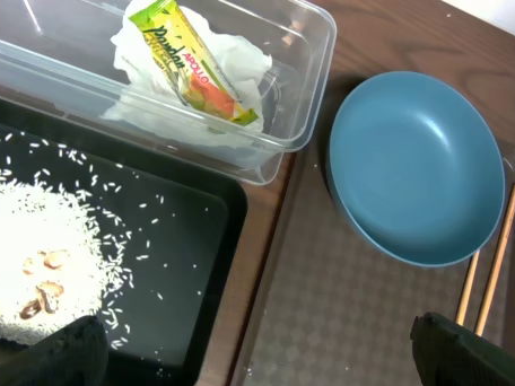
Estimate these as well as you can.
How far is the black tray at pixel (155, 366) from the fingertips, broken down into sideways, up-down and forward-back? 8.7 cm to the left, 19.1 cm down and 14.9 cm forward
